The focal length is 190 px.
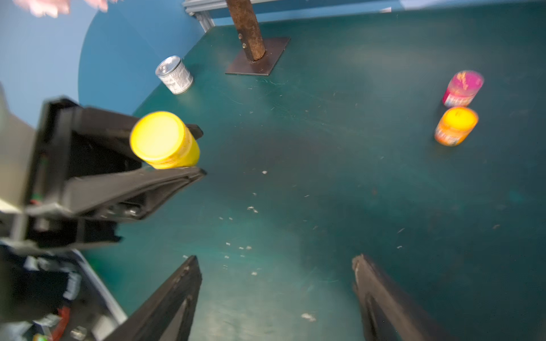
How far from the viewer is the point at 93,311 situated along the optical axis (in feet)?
0.967

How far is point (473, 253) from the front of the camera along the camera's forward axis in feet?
0.674

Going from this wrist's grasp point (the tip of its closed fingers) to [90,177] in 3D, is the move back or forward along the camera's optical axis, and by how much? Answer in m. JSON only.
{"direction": "forward", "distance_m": 0.021}

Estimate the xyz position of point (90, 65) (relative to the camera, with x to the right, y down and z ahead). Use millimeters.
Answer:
(-475, -228, 495)

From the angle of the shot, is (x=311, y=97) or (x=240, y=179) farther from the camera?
(x=311, y=97)

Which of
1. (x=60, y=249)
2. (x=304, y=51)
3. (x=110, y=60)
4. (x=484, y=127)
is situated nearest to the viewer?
(x=60, y=249)

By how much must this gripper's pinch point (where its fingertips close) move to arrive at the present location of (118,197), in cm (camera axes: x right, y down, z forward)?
(-9.4, -3.0, 2.0)

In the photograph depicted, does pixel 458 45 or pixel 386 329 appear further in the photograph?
pixel 458 45

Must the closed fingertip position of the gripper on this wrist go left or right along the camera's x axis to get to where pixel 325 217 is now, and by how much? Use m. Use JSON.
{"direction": "right", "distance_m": 0.072}

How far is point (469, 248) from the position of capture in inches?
8.20

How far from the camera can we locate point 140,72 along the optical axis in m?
0.587

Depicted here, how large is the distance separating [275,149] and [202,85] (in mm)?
336

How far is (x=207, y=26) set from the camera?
2.434 ft

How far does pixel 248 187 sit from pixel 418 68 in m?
0.373

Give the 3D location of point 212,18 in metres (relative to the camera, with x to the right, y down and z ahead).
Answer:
(-0.229, -0.498, 0.721)

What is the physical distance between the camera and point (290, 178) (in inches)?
12.35

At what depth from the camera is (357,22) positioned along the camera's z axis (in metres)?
0.489

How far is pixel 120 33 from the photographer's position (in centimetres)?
53.0

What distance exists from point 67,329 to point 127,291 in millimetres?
96

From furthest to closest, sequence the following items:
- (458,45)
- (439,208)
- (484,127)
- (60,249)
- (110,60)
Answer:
(110,60) → (458,45) → (484,127) → (439,208) → (60,249)

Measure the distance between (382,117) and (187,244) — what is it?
37.6 cm

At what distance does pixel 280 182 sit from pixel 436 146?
0.232 metres

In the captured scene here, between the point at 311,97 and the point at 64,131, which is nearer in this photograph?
the point at 64,131

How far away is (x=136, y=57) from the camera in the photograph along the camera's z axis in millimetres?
571

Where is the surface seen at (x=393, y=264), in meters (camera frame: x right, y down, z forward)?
(0.138, 0.112, 0.220)

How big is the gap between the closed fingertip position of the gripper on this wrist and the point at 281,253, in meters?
0.177

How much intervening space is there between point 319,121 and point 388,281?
1.005 ft
